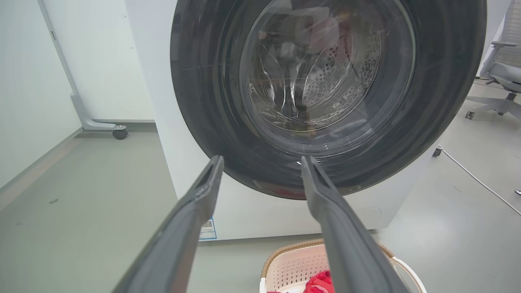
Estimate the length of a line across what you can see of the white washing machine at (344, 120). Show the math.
True size ~ 53.7 cm
Endpoints: (155, 120), (451, 120)
Apparent size = 451 - 155 = 296 px
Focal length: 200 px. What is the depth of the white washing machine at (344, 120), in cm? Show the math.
Distance = focal length * true size / apparent size = 200 * 53.7 / 296 = 36.3 cm
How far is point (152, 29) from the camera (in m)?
0.266
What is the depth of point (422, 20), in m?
0.275
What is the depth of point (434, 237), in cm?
65.6
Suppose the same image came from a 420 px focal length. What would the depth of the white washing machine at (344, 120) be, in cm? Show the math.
Distance = focal length * true size / apparent size = 420 * 53.7 / 296 = 76.2 cm
